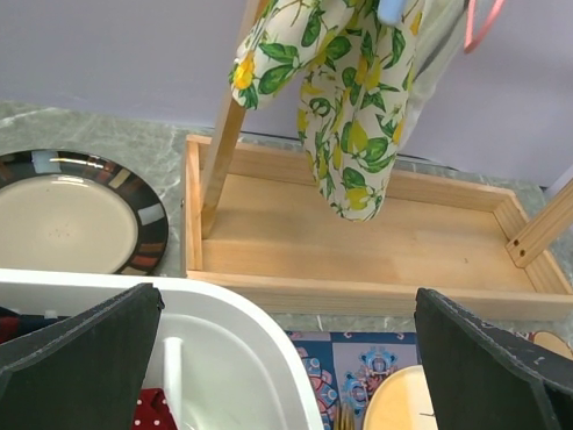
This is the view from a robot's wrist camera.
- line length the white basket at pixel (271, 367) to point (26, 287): 0.168 m
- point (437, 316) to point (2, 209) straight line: 0.503 m
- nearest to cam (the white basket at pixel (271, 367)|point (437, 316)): Point (437, 316)
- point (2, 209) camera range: 0.489 m
